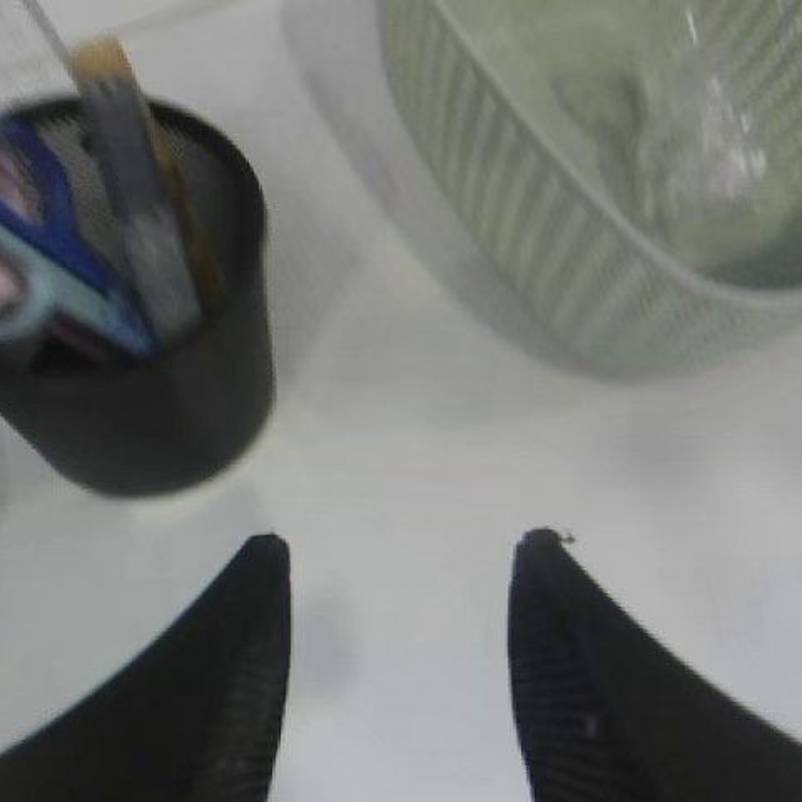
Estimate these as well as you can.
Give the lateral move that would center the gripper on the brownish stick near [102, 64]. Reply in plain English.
The lateral shift required before the jaws line up with the brownish stick near [102, 64] is 6.4 cm to the left.
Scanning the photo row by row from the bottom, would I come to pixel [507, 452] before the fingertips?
No.
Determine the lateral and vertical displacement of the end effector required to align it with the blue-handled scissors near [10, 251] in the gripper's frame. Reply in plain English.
The in-plane displacement from the gripper axis to the blue-handled scissors near [10, 251] amounts to 8.4 cm to the left and 3.3 cm up.
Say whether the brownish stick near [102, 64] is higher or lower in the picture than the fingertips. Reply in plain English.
The brownish stick near [102, 64] is higher in the picture.
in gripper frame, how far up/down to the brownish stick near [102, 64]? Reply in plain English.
The TCP, moving up or down in the gripper's frame to center on the brownish stick near [102, 64], needs to go 7.1 cm up.
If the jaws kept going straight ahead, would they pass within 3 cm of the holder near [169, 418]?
No.
